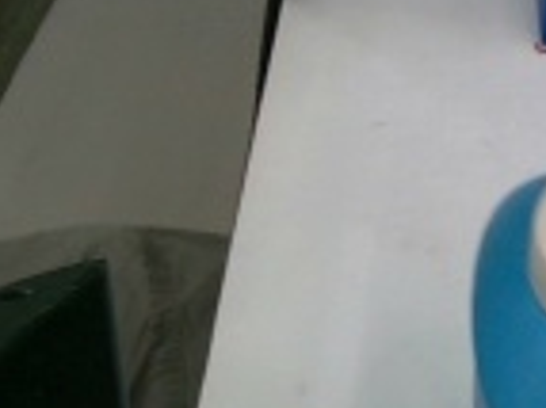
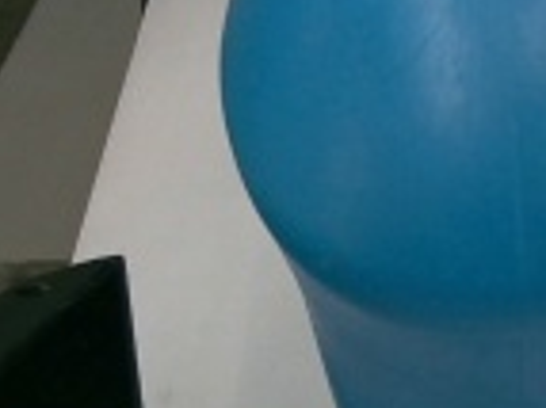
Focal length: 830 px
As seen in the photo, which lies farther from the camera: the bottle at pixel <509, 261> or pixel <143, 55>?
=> pixel <143, 55>
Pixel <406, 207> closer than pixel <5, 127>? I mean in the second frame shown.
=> yep
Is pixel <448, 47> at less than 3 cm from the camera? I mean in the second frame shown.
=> nope
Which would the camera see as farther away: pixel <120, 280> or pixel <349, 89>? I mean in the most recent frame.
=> pixel <120, 280>
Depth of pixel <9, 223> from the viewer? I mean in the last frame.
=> 133.8 cm
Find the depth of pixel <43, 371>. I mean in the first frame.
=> 8.1 cm
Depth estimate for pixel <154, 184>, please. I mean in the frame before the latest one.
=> 132.4 cm
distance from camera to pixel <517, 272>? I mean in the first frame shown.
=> 15.0 cm
